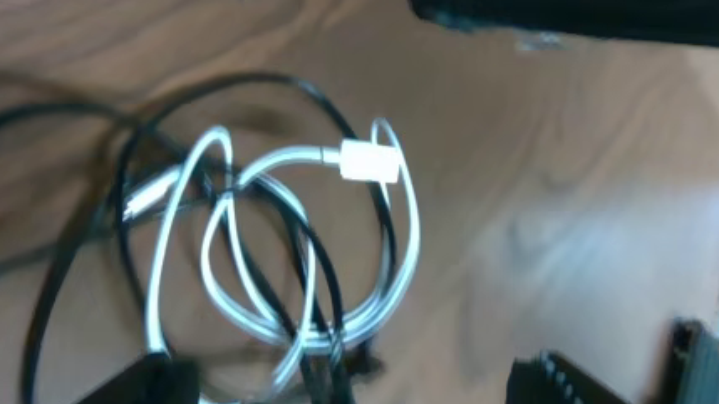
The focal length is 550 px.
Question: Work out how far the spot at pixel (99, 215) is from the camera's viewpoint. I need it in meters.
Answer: 0.228

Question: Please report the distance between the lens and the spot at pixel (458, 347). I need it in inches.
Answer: 13.0

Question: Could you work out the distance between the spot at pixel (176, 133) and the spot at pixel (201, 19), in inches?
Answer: 2.6

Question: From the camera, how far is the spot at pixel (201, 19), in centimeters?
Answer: 28.1

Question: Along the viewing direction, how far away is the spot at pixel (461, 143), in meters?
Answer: 0.382

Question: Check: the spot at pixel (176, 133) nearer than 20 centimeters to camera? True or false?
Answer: False

